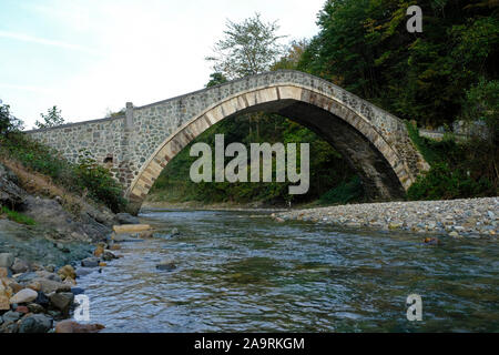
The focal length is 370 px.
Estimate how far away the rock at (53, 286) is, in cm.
293.4
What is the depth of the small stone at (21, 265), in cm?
338.9
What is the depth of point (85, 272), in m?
3.95
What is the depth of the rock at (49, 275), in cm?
322.9
